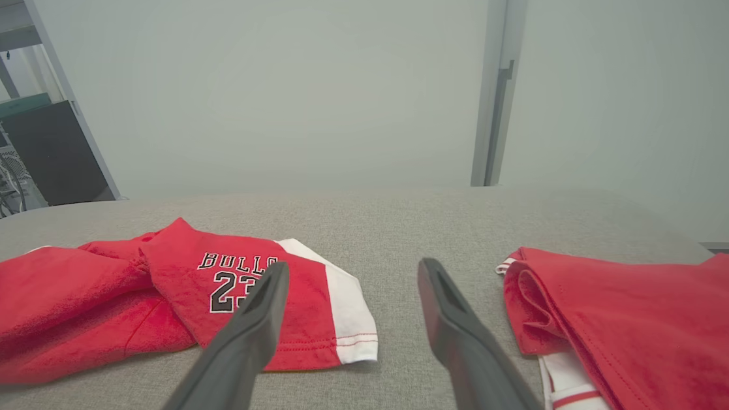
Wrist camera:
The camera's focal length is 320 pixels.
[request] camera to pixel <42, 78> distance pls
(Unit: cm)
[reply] 255.8 centimetres
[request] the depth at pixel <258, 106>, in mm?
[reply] 760 millimetres
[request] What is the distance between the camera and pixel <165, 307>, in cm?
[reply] 23.2 centimetres
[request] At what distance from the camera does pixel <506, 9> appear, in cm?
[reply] 64.9 centimetres
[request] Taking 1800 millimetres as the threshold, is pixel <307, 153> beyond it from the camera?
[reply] no
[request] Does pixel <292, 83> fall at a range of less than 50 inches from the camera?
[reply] yes
